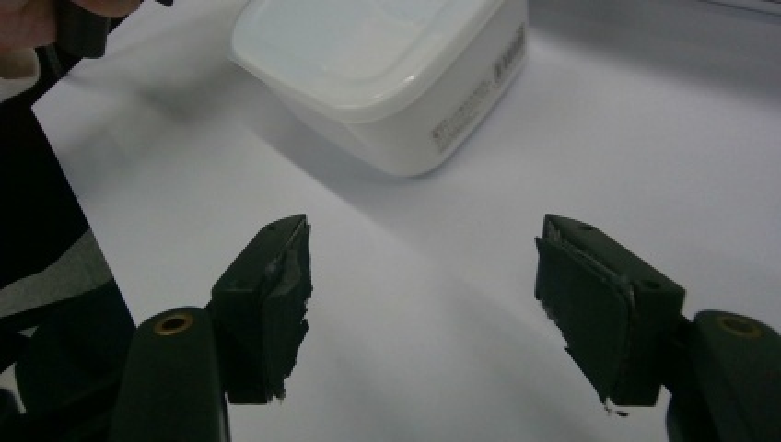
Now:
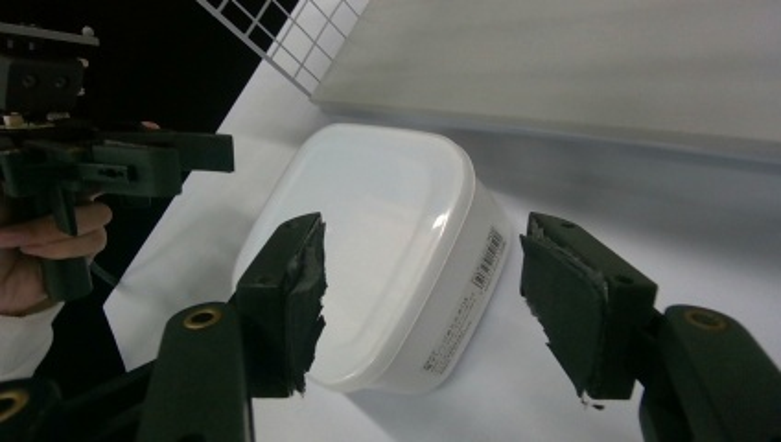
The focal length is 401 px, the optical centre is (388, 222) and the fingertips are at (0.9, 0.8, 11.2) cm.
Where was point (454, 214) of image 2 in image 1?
out of view
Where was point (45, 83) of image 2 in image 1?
out of view
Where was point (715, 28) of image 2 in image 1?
out of view
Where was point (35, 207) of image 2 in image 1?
out of view
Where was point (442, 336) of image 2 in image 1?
[455, 109]
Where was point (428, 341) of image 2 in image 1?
[441, 108]
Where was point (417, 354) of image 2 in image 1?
[433, 113]
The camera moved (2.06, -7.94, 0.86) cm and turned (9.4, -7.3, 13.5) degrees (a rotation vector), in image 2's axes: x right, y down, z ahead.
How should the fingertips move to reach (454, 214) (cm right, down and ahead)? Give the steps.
Same point in image 1: out of view, so can't triangulate
Depth ≈ 15.7 cm
Right of the camera = (x − centre x) × depth / focal length = (454 − 388) × 15.7 / 401 = 2.6 cm
Down from the camera = (y − centre y) × depth / focal length = (214 − 222) × 15.7 / 401 = -0.3 cm
From the fingertips = (right, down, depth) − fingertips = (2.6, -0.3, 15.7) − (0.9, 0.8, 11.2) = (1.7, -1.1, 4.5) cm
Would the fingertips close on that exact spot? no
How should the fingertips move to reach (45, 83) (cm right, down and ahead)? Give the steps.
Same point in image 1: out of view, so can't triangulate
Depth ≈ 22.8 cm
Right of the camera ≈ -19.7 cm
Down from the camera ≈ -7.9 cm
From the fingertips = (right, down, depth) − fingertips = (-19.7, -7.9, 22.8) − (0.9, 0.8, 11.2) = (-20.6, -8.7, 11.6) cm
Would the fingertips close on that exact spot? no
